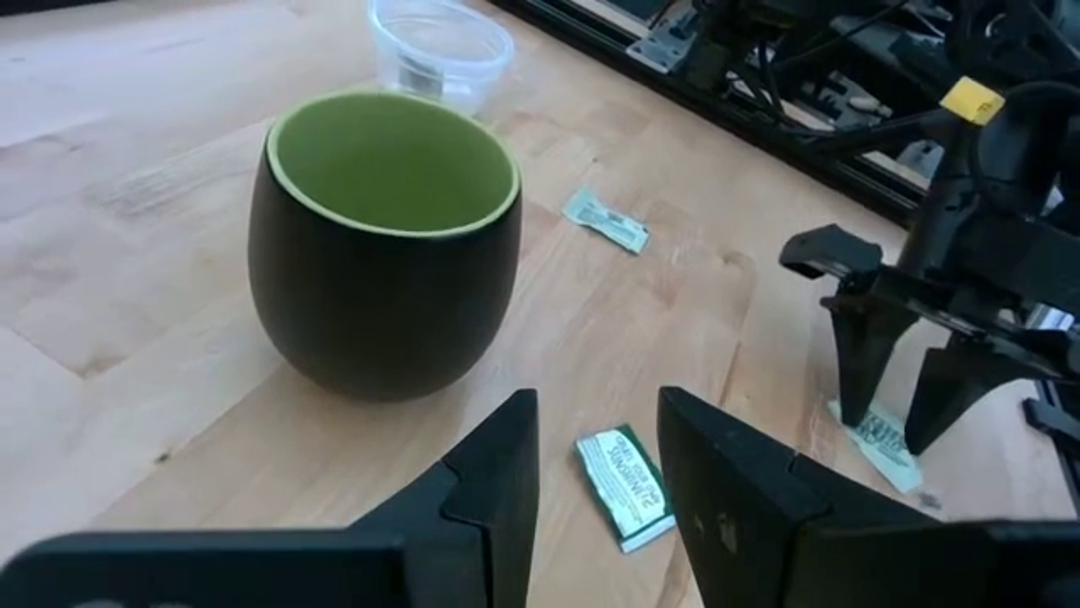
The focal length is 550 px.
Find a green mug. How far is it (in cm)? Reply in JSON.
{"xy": [385, 238], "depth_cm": 16.4}
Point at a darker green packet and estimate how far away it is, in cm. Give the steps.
Position in the image: (626, 485)
Edge pixels: (601, 432), (654, 539)
Span in pixels = √((654 - 601)² + (539 - 432)²) = 119 px
Physical span ≈ 5.3 cm
Distance from the camera = focal length · physical span / span in pixels = 550 · 5.3 / 119 = 24.5 cm
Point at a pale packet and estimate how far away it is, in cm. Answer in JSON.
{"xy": [883, 443], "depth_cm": 32.5}
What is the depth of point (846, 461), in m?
0.305
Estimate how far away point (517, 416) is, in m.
0.090
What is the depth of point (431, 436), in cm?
23.9
